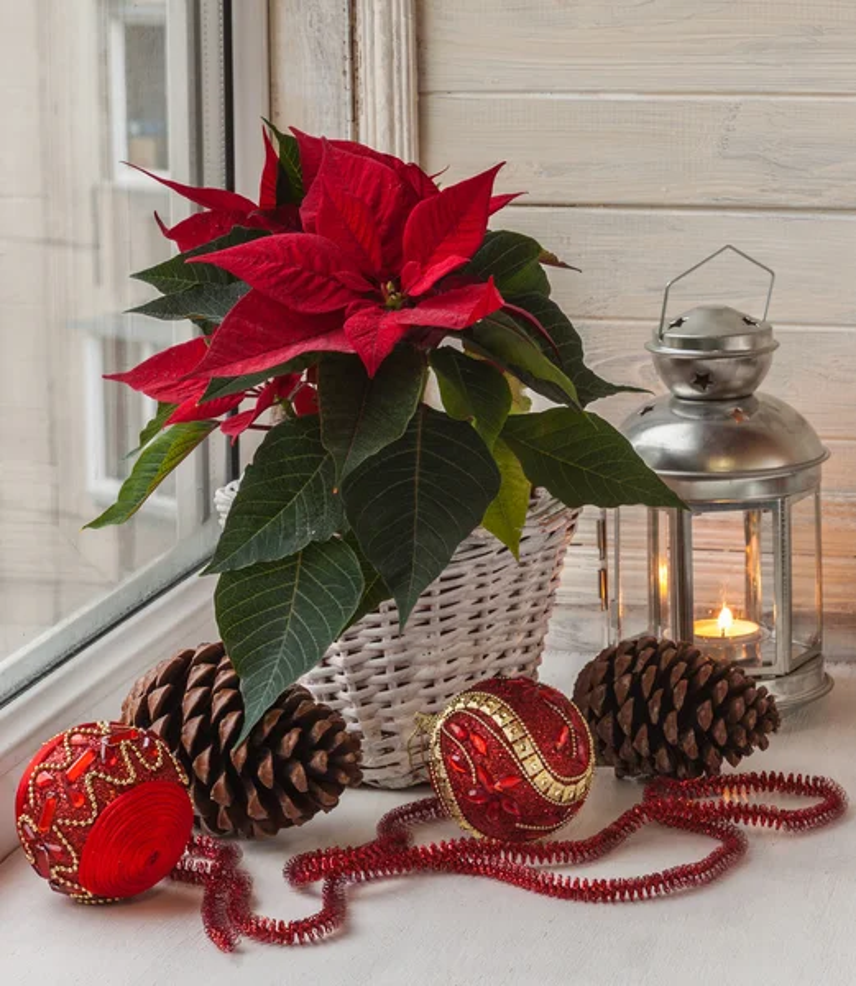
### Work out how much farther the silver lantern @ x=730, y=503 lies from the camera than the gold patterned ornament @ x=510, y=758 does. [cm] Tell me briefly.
The gap is 18.0 cm.

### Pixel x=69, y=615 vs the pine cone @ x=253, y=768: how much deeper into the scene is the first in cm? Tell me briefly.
15.0 cm.

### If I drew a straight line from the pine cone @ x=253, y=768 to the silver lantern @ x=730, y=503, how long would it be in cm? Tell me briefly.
31.4 cm or so.

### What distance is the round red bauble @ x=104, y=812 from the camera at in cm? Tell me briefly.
Somewhere near 88.9 cm.

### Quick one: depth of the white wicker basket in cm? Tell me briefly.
The depth is 100.1 cm.

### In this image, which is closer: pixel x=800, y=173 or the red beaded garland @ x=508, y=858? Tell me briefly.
That's the red beaded garland @ x=508, y=858.

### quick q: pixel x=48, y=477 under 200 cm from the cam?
yes

